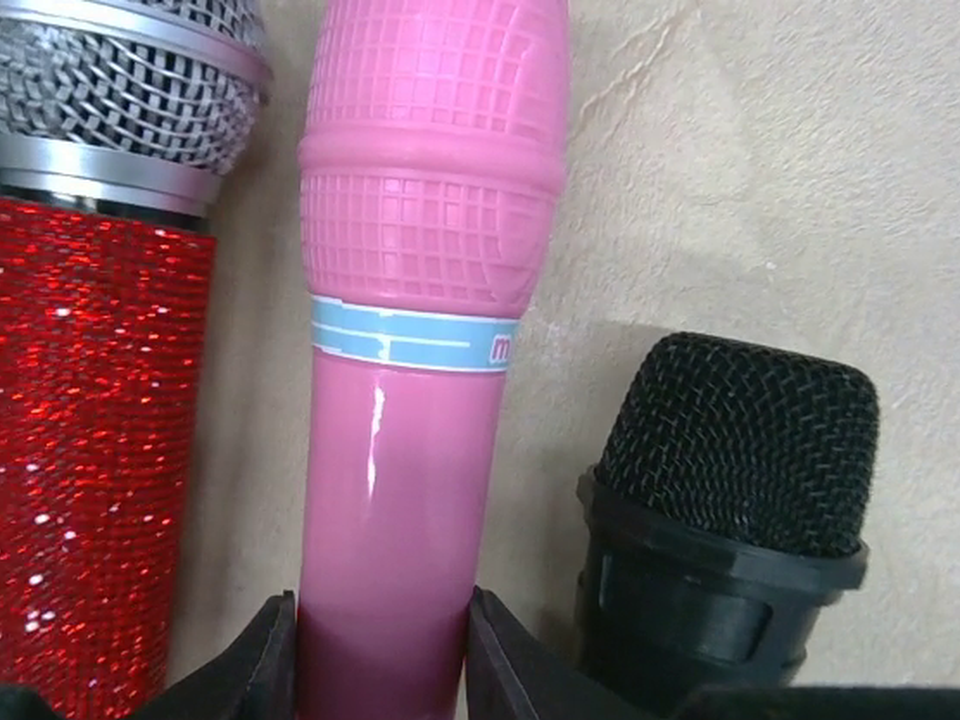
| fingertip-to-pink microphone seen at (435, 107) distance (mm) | 91 |
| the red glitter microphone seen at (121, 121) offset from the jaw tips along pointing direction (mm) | 31 |
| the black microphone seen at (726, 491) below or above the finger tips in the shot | above |
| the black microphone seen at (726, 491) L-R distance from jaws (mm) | right by 55 |
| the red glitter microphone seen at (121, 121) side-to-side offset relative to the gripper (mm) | left by 39 |
